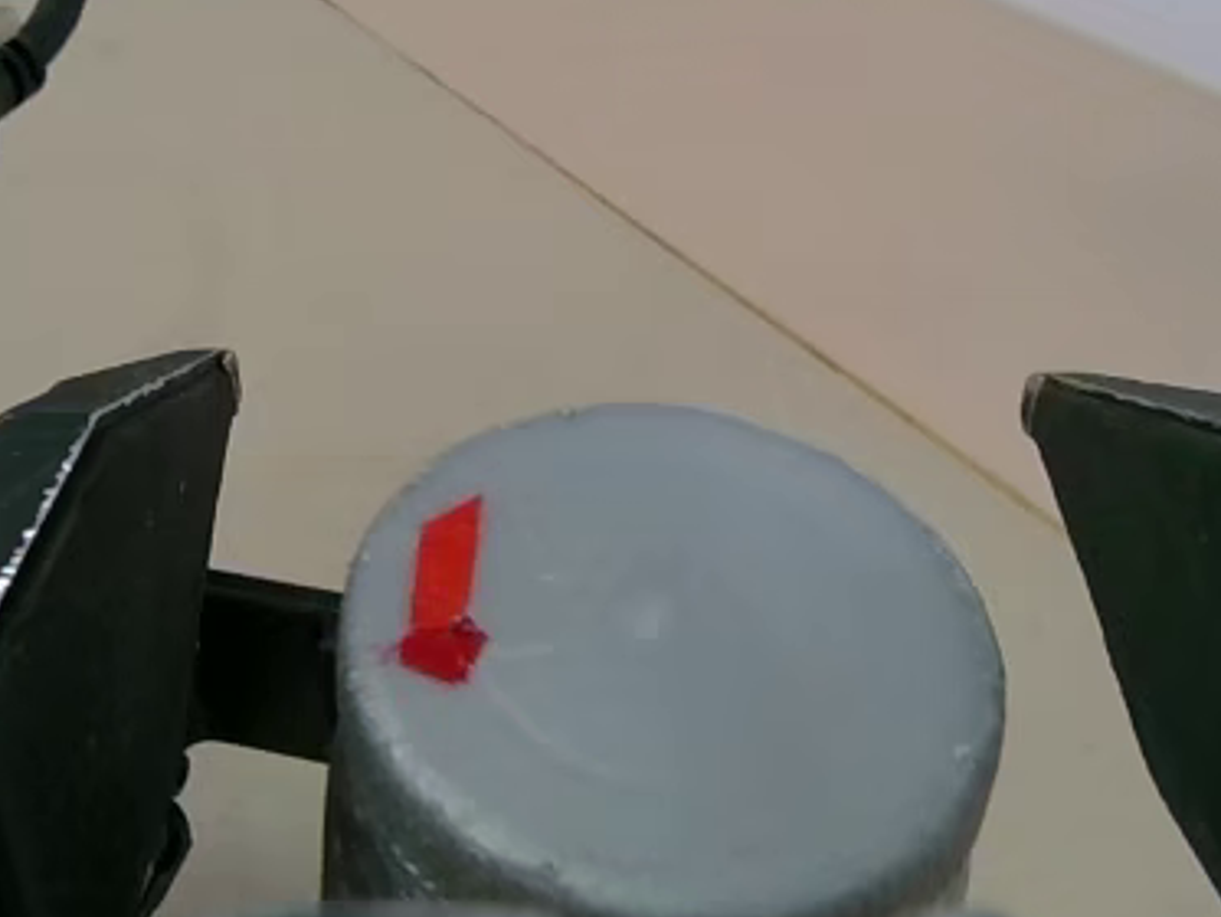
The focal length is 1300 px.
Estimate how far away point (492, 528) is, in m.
0.088
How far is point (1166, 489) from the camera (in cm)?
8.4
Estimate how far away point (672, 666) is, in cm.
8.7
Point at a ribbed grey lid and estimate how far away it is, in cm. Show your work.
Position in the image: (653, 695)
Endpoints: (339, 675), (1002, 725)
Size in the image = √((1002 - 339)² + (725 - 675)²) = 665 px
Real size ≈ 4.6 cm
Depth = focal length × real size / size in the image = 1300 × 4.6 / 665 = 9.0 cm
